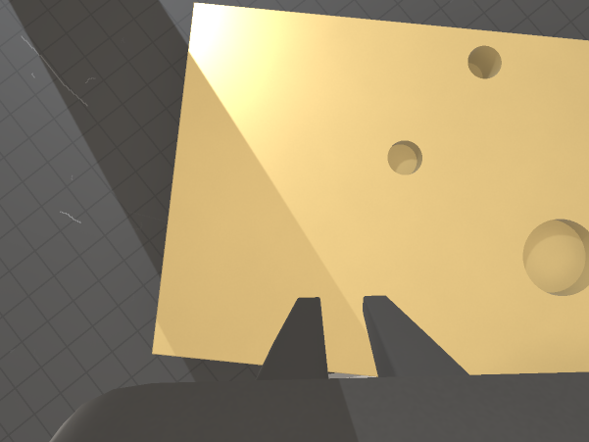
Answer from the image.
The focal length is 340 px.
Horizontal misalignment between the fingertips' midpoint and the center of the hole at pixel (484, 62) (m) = 0.116
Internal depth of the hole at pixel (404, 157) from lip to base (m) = 0.007
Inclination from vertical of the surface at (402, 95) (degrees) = 90
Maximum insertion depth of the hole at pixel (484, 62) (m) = 0.016
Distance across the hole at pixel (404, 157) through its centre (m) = 0.015
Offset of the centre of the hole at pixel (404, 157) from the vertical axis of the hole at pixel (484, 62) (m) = 0.055
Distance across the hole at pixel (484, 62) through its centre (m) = 0.015
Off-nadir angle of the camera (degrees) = 2
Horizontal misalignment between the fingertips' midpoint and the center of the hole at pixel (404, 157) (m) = 0.061
